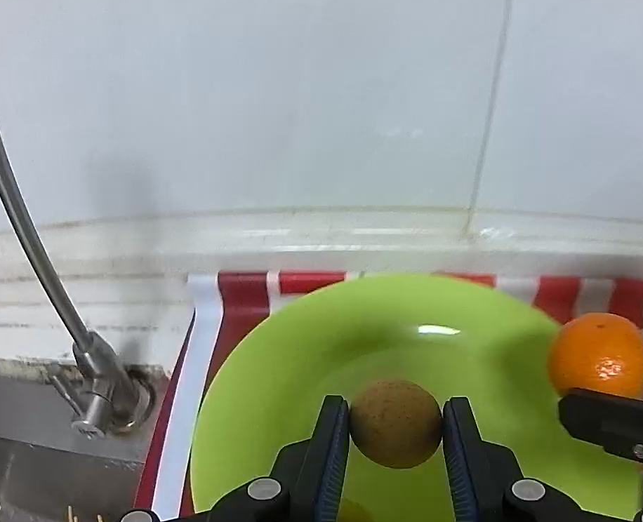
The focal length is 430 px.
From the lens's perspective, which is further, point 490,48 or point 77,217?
point 77,217

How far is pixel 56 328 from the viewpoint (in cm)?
27.9

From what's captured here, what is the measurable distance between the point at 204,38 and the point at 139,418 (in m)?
0.214

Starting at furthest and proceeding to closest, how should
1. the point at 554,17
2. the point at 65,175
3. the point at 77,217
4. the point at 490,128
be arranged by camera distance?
the point at 77,217 > the point at 65,175 > the point at 490,128 > the point at 554,17

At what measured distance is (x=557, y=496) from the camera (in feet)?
0.206

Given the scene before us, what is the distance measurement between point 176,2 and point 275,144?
0.324ft

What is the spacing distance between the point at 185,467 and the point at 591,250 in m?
0.283

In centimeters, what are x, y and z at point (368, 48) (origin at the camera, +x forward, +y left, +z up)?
(19.8, -2.0, 10.7)

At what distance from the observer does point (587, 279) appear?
257 mm

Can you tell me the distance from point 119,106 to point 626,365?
273 mm

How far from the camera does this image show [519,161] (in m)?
0.230

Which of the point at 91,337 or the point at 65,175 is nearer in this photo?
the point at 91,337

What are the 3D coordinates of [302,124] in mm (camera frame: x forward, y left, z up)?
(226, 12, 74)

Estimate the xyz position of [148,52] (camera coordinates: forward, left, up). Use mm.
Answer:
(200, 97, 112)

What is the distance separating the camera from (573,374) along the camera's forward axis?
0.400 ft

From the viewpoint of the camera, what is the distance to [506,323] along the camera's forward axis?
232mm

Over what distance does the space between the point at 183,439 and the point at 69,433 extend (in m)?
0.093

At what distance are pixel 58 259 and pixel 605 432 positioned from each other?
334 mm

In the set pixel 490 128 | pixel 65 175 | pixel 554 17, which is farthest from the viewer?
pixel 65 175

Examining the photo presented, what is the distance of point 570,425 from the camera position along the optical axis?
0.115 m

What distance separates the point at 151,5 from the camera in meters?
0.184

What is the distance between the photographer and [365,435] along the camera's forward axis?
10.9 centimetres

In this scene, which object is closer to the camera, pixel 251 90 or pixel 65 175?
pixel 251 90
